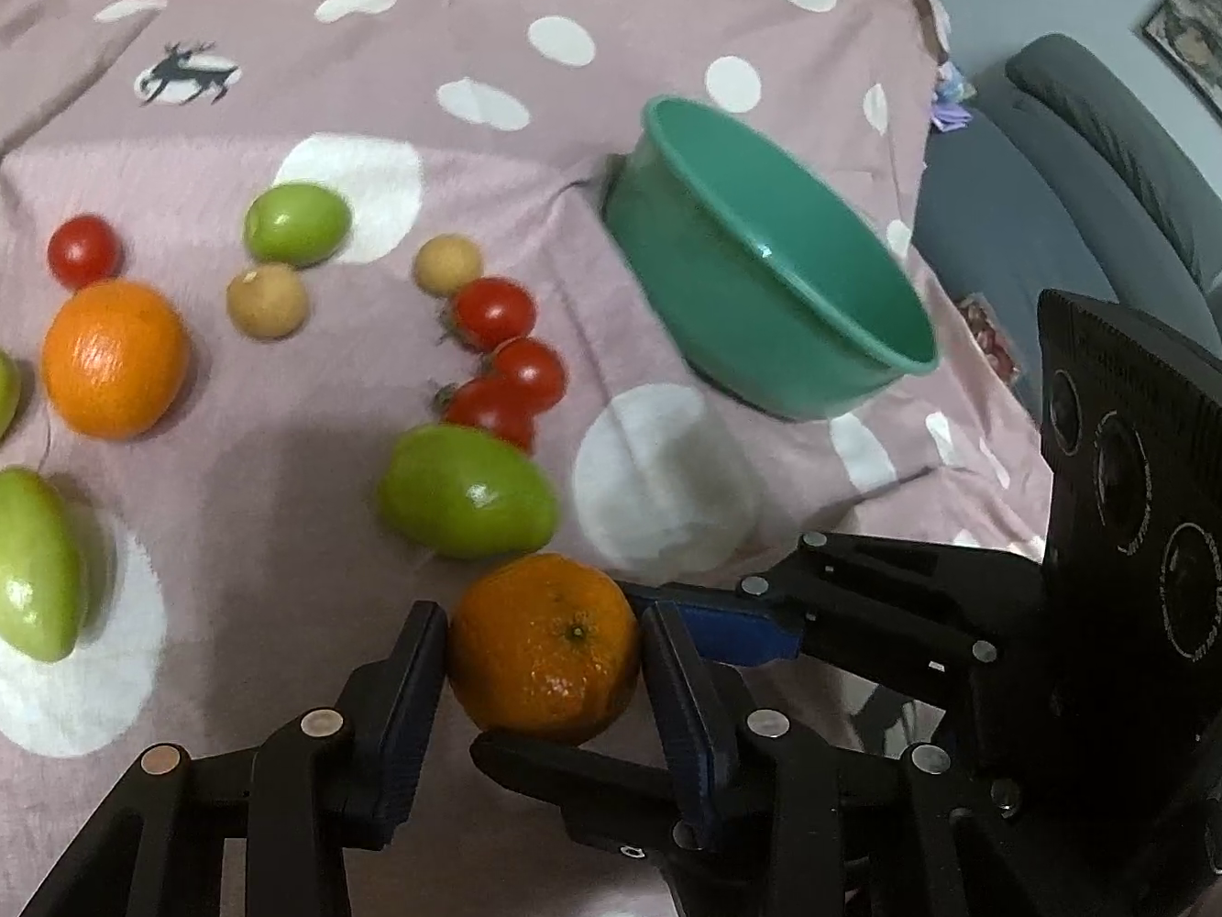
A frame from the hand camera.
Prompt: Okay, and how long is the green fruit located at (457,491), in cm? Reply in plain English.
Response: Roughly 4.9 cm at its longest.

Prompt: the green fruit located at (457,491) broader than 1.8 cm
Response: yes

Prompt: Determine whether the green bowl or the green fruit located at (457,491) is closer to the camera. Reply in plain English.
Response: The green fruit, it seems.

